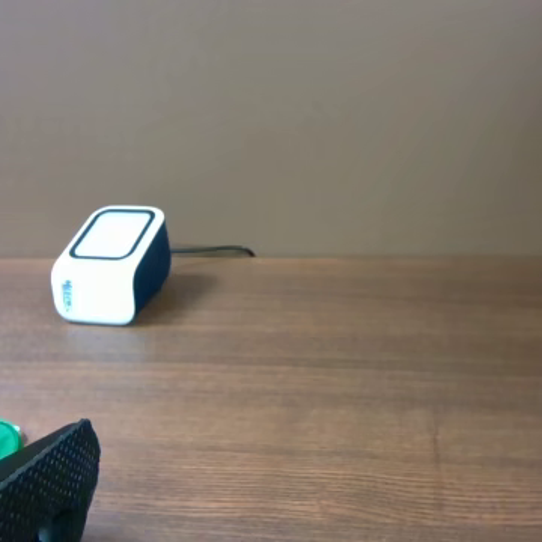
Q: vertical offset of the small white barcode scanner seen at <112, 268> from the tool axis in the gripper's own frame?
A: 0.127 meters down
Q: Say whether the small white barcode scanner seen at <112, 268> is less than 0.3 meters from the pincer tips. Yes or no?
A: no
